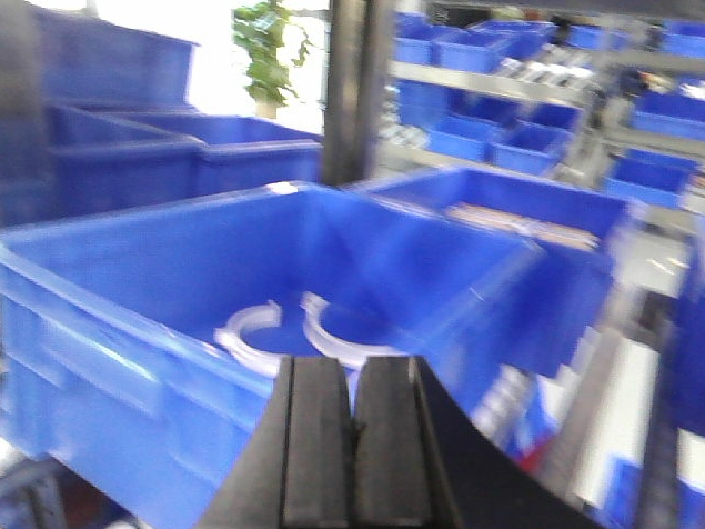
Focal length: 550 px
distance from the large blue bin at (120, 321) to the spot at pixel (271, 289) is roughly 0.403 m
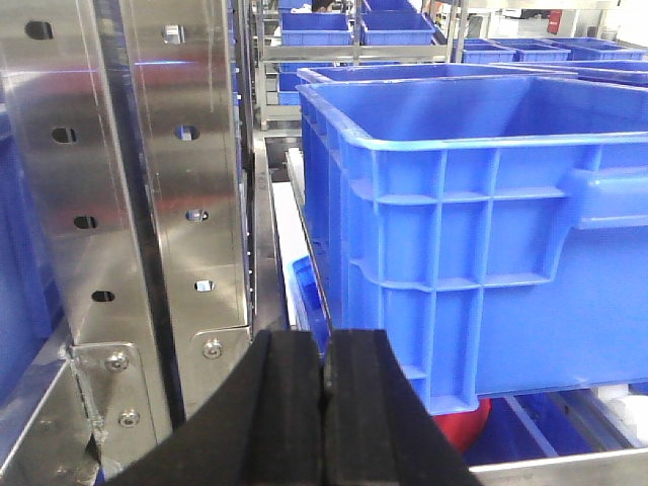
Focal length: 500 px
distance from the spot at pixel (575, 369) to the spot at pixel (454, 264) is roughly 0.112 m
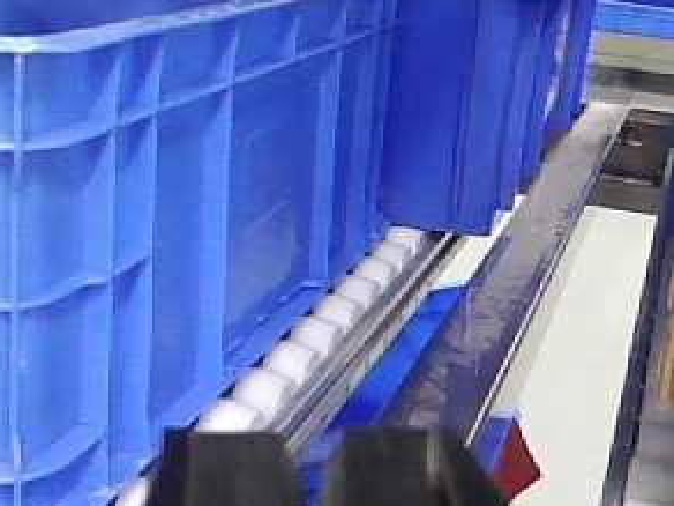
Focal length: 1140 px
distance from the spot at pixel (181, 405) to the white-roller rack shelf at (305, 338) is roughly 0.127 m
